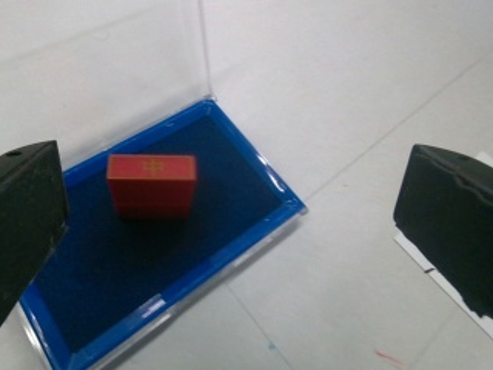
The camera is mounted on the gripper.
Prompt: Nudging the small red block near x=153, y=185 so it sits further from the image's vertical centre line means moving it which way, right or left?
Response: Left.

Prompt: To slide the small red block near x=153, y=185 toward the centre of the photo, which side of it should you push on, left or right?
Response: Left.

